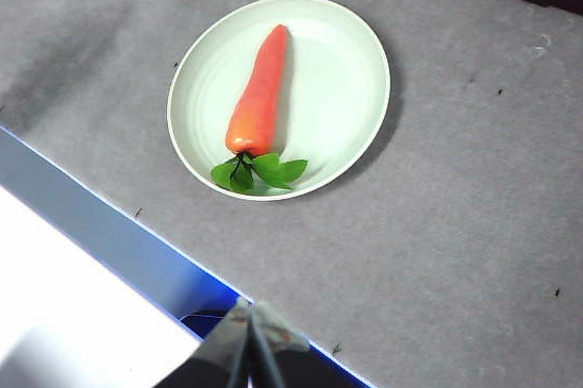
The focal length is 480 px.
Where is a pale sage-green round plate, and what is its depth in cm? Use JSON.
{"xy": [333, 96], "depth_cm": 43.1}
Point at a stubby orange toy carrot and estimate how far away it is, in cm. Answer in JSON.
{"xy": [250, 132], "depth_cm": 40.4}
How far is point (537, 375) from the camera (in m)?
0.330
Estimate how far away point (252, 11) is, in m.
0.456
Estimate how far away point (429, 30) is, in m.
0.425
